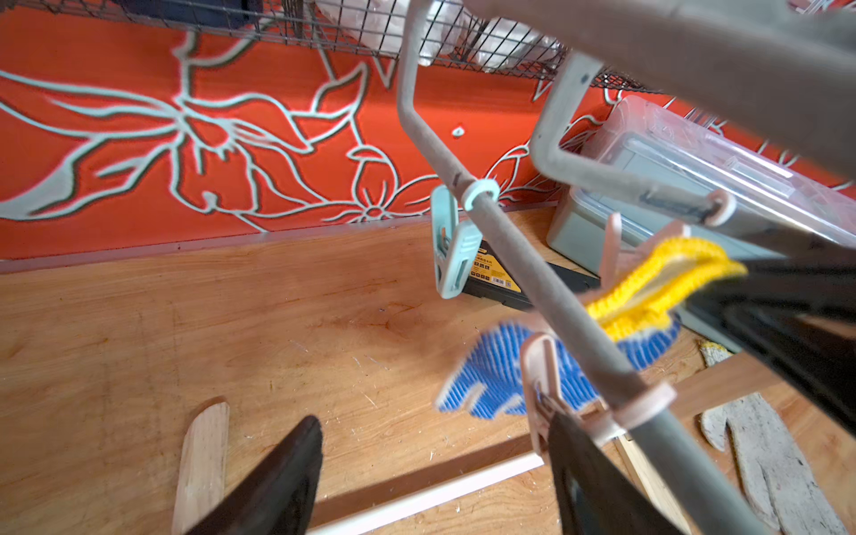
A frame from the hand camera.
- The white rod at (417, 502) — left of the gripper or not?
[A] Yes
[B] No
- [A]
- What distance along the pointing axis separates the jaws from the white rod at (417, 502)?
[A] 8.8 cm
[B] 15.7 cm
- [A]
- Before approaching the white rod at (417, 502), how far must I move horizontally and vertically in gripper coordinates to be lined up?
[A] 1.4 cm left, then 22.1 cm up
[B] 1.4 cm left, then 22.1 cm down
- [B]
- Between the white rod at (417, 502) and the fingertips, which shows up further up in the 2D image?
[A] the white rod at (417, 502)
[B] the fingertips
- [B]
